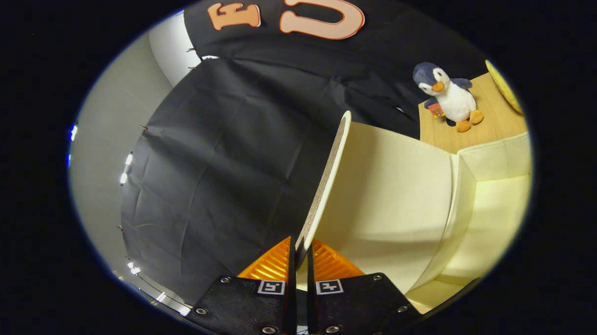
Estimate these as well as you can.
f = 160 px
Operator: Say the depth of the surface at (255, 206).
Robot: Maybe 70.2 cm.
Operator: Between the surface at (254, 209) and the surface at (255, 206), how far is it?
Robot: It comes to 1.7 cm.
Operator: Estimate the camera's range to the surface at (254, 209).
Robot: Roughly 69.9 cm from the viewpoint.
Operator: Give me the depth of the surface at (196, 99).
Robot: Around 79.1 cm.
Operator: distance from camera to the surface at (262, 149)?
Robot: Estimated at 75.9 cm.
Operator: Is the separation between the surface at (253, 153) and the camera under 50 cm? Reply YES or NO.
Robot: NO
